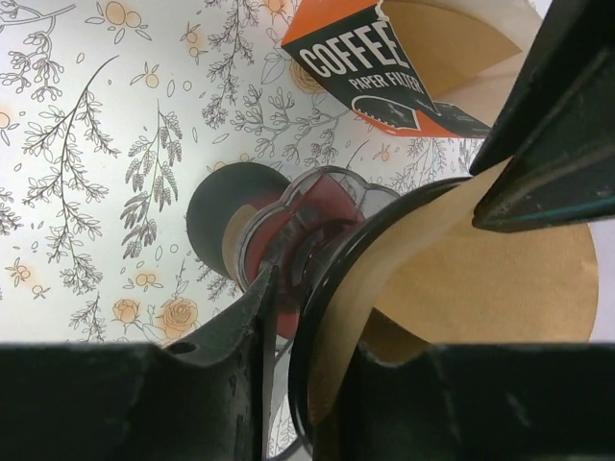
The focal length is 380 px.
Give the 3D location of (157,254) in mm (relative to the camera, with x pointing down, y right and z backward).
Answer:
(16, -110, -277)

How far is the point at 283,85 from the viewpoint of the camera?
0.947ft

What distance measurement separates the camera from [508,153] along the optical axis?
11.0 cm

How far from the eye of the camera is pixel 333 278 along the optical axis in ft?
0.303

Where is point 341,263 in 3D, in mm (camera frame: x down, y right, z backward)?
(8, 9, -93)

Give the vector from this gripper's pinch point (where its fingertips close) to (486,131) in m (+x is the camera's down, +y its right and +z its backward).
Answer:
(-0.078, 0.110, -0.074)

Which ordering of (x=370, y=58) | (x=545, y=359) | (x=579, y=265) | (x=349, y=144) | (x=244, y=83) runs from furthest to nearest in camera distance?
1. (x=349, y=144)
2. (x=244, y=83)
3. (x=370, y=58)
4. (x=579, y=265)
5. (x=545, y=359)

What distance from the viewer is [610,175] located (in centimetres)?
7.9

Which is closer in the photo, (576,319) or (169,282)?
(576,319)

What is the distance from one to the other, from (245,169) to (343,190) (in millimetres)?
123

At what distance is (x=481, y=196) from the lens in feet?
0.336

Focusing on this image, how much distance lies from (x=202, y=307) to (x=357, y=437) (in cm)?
24.7

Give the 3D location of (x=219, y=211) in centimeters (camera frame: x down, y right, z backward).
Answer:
(-1.3, -5.7, -24.7)

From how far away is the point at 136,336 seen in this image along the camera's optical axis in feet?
0.934

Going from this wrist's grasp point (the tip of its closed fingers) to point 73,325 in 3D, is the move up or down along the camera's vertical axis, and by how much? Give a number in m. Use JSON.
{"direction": "down", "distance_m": 0.048}

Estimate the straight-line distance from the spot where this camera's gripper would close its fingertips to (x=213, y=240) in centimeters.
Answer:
11.4

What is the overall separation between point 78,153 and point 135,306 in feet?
0.377

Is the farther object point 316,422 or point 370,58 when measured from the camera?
point 370,58

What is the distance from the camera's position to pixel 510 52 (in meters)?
0.240

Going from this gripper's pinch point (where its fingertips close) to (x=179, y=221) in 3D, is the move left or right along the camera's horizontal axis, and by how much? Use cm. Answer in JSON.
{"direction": "left", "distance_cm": 9.2}

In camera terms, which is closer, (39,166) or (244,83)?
(39,166)

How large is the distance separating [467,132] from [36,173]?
27.4 cm

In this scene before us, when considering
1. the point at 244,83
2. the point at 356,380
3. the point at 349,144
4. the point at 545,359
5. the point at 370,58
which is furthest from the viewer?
the point at 349,144

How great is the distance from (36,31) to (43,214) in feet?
0.357

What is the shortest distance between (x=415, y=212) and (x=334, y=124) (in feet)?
0.772

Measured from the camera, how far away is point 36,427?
0.098ft

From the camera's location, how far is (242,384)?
7.1 centimetres
